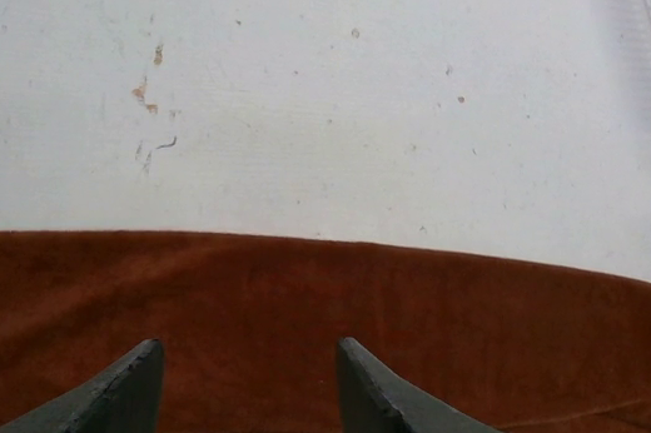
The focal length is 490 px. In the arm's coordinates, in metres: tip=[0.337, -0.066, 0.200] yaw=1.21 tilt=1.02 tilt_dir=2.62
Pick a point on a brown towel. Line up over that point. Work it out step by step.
Brown towel: at (551, 353)
Where the gripper would land: (189, 343)
Gap right in the image ≈ 0.300 m
Gap up in the image ≈ -0.008 m
Image right, in the arm's axes = (cos(yaw), sin(yaw)) = (cos(1.21), sin(1.21)) = (0.353, 0.936)
Image up, in the arm's axes = (-sin(yaw), cos(yaw)) = (-0.936, 0.353)
Move = gap right × image right + gap up × image up = 0.300 × (0.353, 0.936) + (-0.008) × (-0.936, 0.353) = (0.113, 0.278) m
Goal = tip + move = (0.337, -0.066) + (0.113, 0.278) = (0.450, 0.212) m
Distance to move = √(0.113² + 0.278²) = 0.300 m
Lined up to begin with (within 0.02 m)? 0.300 ≥ 0.02, so no
